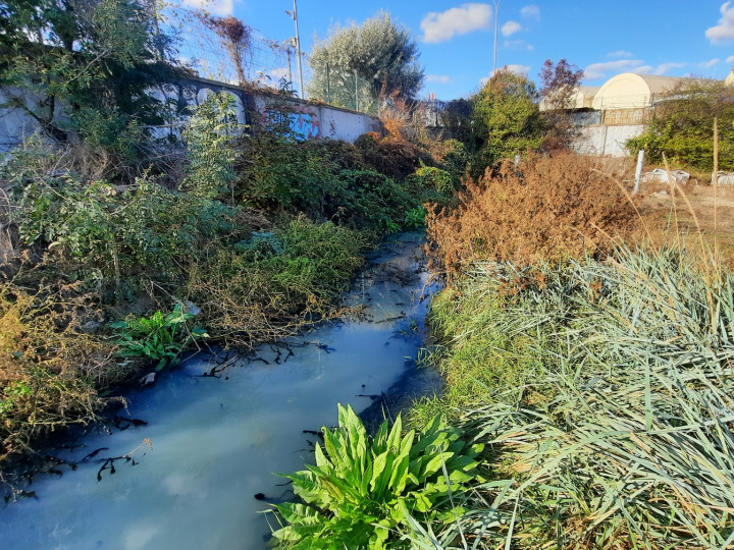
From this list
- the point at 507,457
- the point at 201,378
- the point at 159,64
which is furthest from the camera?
the point at 159,64

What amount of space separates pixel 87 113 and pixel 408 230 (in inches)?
246

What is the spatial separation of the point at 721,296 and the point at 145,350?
4179mm

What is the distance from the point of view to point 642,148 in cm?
1210

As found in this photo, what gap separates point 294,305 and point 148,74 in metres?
4.35

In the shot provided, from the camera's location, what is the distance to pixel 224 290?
431 cm

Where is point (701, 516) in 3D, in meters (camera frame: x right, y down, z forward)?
(1.11, 0.80, 1.21)

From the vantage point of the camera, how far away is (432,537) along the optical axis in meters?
1.37

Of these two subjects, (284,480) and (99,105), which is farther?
(99,105)

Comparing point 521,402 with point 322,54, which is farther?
point 322,54

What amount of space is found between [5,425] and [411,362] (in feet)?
9.71

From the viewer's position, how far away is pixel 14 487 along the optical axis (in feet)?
7.75

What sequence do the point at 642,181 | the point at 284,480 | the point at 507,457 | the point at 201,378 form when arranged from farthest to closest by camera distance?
the point at 642,181
the point at 201,378
the point at 284,480
the point at 507,457

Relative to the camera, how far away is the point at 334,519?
171cm

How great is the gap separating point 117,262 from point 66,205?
0.65m

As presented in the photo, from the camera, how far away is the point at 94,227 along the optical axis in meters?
3.58

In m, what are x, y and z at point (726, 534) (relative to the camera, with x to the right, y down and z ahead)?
(1.18, 0.85, 1.20)

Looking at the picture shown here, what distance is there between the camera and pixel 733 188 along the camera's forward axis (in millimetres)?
8572

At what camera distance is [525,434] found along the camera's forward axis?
1900 millimetres

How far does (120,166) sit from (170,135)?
1428 mm

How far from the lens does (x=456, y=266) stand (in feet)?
14.7

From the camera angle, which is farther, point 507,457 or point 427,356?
point 427,356

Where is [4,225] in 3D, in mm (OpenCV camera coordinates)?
(-3301, -451, 3615)
